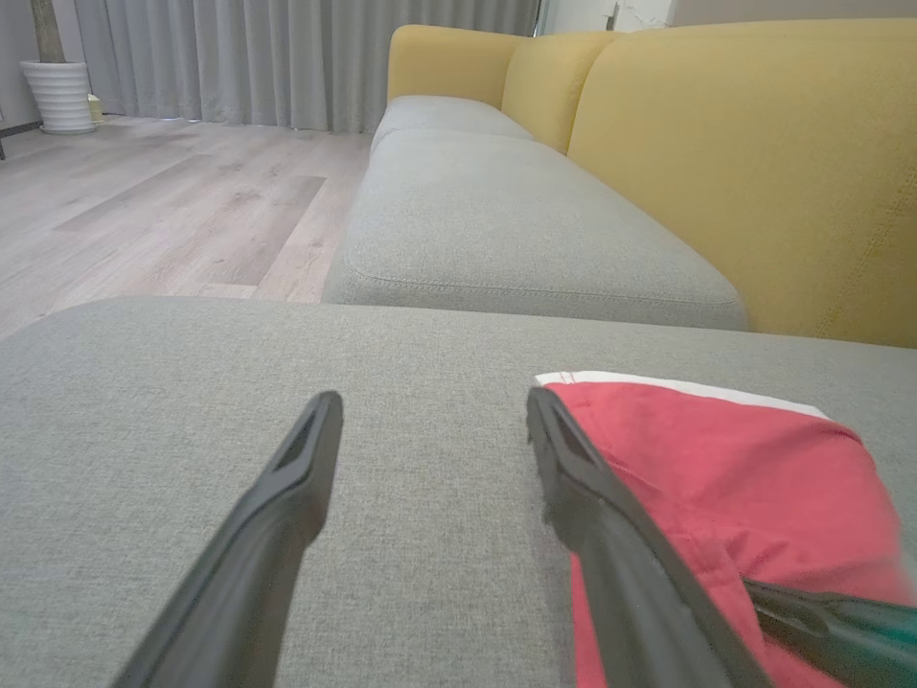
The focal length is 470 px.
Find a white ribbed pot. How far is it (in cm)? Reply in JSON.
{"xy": [58, 80], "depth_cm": 248.0}
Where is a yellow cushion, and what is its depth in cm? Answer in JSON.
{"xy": [825, 145], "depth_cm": 56.1}
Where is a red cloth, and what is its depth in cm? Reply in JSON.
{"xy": [748, 475], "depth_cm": 19.8}
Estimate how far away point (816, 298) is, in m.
0.577
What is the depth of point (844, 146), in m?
0.535
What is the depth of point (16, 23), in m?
2.378
